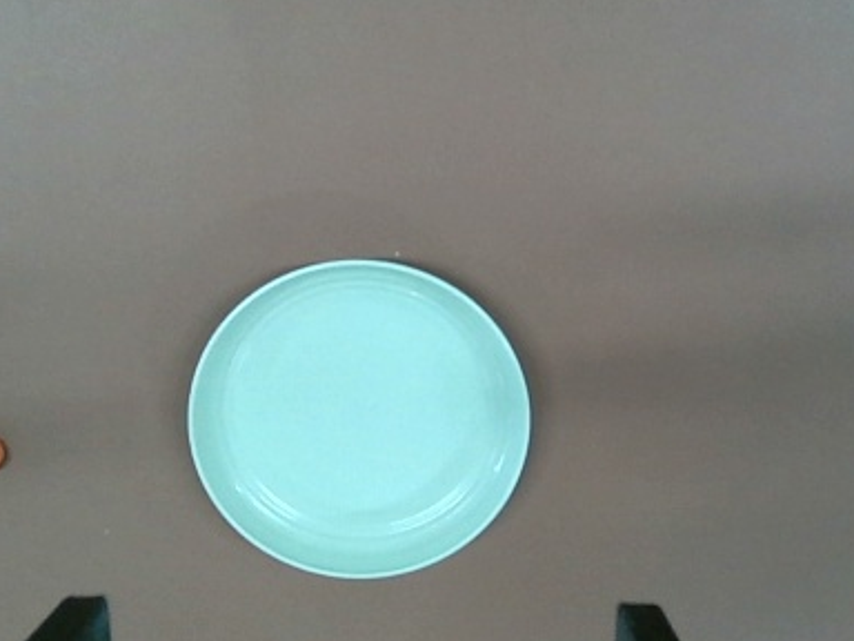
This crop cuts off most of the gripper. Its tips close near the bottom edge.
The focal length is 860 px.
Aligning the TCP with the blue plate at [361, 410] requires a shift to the left.
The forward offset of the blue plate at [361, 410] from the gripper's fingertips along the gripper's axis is 34.4 centimetres.
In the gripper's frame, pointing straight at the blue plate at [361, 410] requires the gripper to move down.
